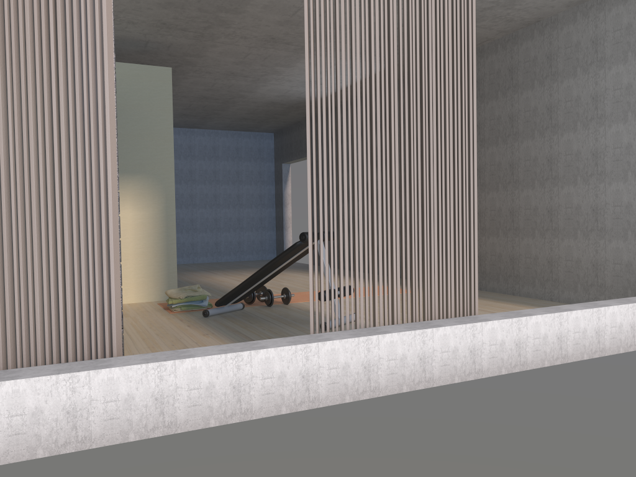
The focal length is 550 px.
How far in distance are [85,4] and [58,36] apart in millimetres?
190

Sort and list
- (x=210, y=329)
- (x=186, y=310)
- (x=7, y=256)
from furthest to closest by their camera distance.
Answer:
(x=186, y=310)
(x=210, y=329)
(x=7, y=256)

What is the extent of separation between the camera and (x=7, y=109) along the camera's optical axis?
223cm

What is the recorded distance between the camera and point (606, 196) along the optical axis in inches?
191

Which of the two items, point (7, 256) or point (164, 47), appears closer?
point (7, 256)

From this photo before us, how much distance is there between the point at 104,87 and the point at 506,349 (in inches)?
97.6

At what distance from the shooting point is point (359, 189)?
2919 mm

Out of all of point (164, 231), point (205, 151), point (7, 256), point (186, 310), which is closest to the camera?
point (7, 256)

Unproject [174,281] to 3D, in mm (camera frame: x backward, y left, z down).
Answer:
(-6006, 1561, 471)

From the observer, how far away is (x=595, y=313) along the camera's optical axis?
342 cm

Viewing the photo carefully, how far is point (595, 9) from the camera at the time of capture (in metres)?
4.89

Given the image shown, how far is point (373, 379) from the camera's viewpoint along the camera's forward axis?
2736 millimetres

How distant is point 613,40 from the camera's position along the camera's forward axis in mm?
4744

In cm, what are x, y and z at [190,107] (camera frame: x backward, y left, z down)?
(-923, 213, -219)

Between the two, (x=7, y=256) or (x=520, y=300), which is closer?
(x=7, y=256)

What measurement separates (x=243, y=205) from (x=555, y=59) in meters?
7.64

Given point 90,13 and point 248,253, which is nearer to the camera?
point 90,13

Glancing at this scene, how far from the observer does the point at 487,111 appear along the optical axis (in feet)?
20.1

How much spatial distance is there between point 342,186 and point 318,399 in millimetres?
6865

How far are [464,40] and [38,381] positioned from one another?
280 cm

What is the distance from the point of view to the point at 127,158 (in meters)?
5.77

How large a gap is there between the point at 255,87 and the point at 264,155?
4.09 meters

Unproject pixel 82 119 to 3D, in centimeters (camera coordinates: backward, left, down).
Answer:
(-235, 100, -51)
